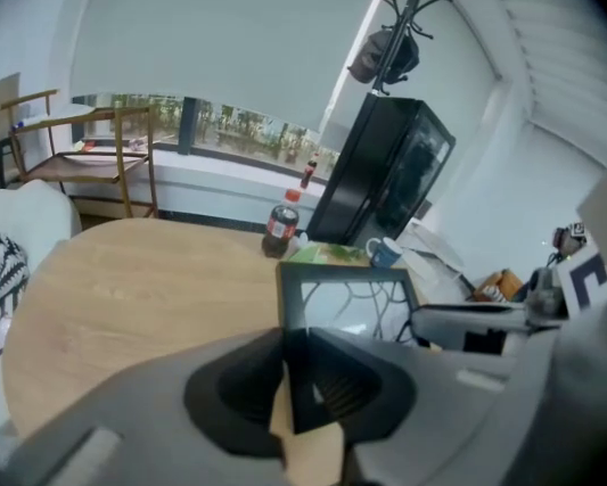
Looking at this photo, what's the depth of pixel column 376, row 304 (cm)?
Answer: 14.4
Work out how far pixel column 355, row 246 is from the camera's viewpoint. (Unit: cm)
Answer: 86.9
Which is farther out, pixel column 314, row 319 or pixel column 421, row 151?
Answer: pixel column 421, row 151
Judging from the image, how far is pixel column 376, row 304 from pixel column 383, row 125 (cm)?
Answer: 80.8
